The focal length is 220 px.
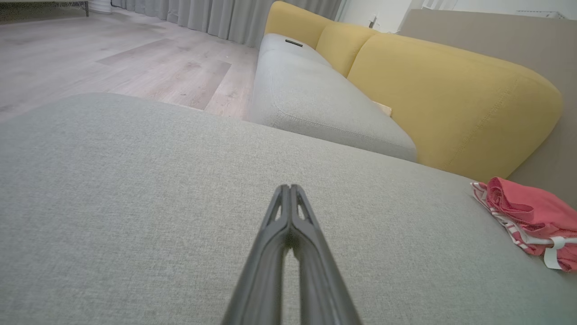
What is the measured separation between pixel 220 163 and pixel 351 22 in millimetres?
3037

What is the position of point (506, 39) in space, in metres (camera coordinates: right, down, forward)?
(0.939, -0.573, 0.884)

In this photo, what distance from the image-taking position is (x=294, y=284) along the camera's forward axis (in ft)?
0.618

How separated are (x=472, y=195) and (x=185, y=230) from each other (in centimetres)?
54.9

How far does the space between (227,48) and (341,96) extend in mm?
2491

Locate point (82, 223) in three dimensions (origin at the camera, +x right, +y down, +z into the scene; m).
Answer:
(-0.168, 0.042, 0.173)

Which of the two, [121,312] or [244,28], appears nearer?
[121,312]

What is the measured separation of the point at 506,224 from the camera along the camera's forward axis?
371mm

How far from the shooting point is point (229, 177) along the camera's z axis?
0.265 m

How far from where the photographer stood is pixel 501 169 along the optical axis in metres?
0.735

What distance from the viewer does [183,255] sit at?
0.586 ft

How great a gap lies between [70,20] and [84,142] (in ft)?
8.646

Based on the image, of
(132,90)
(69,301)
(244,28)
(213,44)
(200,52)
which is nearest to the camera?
(69,301)

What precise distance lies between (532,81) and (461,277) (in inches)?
28.08

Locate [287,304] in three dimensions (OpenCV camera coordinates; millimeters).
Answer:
(0, 103, 170)

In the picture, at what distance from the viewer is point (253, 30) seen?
325.7 centimetres

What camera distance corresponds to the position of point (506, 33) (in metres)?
0.891

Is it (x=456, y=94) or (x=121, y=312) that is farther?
(x=456, y=94)

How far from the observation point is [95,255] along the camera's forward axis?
15.8cm

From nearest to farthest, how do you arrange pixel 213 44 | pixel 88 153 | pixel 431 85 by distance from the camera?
pixel 88 153
pixel 431 85
pixel 213 44

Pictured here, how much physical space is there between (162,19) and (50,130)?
3.835 metres

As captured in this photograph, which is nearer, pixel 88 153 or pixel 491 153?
pixel 88 153

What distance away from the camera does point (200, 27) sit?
3.162 meters
